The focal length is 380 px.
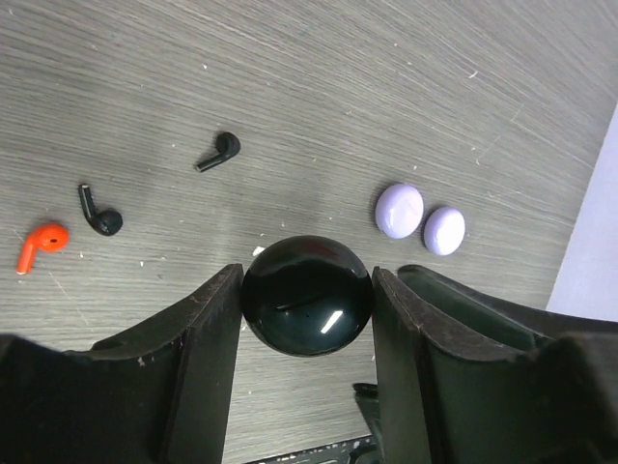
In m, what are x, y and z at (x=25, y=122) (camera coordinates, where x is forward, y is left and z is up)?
(0.195, 0.147, 0.058)

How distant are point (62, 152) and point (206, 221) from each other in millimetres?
92

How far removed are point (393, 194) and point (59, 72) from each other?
24.7 centimetres

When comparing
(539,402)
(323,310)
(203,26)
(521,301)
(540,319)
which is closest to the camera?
(539,402)

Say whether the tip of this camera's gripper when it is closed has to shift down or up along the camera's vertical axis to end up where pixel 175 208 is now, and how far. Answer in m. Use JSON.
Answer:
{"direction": "up", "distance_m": 0.033}

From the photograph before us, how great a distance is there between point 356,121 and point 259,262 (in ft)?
0.675

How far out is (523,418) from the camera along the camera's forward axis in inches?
1.92

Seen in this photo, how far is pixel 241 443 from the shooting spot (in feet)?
1.059

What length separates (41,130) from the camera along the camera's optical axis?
0.653 feet

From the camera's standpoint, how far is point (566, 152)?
1.642ft

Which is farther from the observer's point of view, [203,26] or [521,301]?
[521,301]

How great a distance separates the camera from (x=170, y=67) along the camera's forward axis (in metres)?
0.225

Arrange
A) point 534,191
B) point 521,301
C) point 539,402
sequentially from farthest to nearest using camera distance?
point 521,301 > point 534,191 > point 539,402

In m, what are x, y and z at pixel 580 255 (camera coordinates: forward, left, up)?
(0.580, -0.421, -0.034)

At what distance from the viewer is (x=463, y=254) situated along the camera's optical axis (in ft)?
1.412

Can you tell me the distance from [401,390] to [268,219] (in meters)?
0.202

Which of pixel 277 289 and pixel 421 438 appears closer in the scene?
pixel 421 438

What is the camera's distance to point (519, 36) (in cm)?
39.1

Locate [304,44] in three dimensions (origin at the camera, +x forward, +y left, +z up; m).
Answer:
(0.267, 0.003, 0.133)

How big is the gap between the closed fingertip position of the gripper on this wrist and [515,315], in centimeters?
10.7

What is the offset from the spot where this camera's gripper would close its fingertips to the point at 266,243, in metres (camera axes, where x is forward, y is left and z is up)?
(0.139, 0.031, 0.010)

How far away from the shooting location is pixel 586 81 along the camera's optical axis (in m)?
0.484

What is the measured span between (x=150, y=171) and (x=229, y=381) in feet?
0.505

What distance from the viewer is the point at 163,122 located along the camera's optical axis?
23.0 centimetres

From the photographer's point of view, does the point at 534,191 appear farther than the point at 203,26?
Yes

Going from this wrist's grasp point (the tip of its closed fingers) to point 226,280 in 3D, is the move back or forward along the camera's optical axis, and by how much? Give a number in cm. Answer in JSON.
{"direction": "back", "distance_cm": 2.3}
